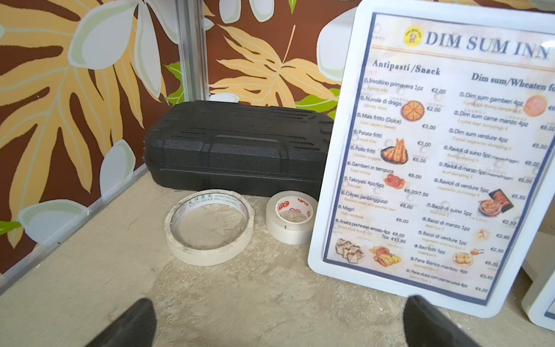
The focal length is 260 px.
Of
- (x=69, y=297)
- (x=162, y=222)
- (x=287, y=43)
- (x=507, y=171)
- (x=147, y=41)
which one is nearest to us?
(x=507, y=171)

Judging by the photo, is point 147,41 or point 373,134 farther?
point 147,41

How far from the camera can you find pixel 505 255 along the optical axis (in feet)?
0.67

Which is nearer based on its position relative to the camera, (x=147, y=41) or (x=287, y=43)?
(x=147, y=41)

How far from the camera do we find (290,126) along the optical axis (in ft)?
1.12

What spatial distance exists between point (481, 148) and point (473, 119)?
0.02 meters

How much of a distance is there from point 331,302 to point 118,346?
18.6cm

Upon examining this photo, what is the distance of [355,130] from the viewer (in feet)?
0.66

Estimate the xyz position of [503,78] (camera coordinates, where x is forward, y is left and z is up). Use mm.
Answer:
(172, -156, 62)

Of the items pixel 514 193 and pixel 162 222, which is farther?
pixel 162 222

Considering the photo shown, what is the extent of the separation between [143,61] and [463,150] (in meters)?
0.43

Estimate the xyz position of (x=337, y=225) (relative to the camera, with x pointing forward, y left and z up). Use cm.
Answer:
(22.6, -5.3, -4.2)

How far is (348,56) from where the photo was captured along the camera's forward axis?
189 mm

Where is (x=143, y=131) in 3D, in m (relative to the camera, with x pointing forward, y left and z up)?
(0.425, 0.222, 0.066)

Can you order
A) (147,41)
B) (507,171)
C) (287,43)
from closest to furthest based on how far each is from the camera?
(507,171)
(147,41)
(287,43)

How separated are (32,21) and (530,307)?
0.51 m

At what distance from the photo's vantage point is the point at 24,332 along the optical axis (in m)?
0.19

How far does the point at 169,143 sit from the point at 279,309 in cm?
20.0

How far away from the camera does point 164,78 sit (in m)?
0.45

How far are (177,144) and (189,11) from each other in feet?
0.93

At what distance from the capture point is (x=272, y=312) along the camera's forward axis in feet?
0.71

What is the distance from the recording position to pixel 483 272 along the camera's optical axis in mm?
211

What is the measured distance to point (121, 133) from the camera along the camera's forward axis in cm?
38.1
